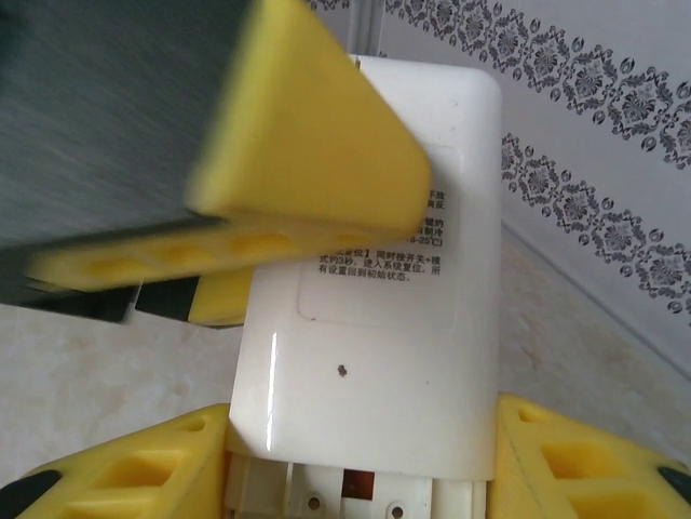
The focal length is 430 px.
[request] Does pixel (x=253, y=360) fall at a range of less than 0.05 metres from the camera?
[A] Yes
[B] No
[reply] B
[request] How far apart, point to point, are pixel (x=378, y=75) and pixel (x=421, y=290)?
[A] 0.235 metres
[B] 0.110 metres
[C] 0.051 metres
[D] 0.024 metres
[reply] C
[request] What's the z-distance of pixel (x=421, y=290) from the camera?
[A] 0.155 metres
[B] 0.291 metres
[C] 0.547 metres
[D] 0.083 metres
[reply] D
